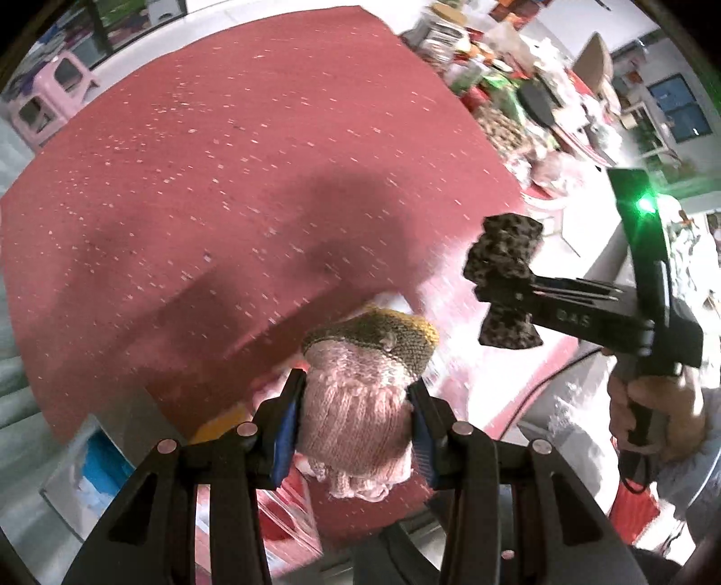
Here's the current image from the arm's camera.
Estimate how far point (195,155) lies from point (221,211) in the physical scene. In centimeters, please.
8.2 cm
What's the 3D distance point (579,405) to point (223,87) in centimeters?
109.9 cm
For this image, is point (362,240) less than 10 cm away from the camera? Answer yes or no.
no
What distance is point (221,211) from the camera at in centimeters?
24.2 cm
does point (223,87) sit closer to the lens than point (579,405) does
Answer yes or no.
yes
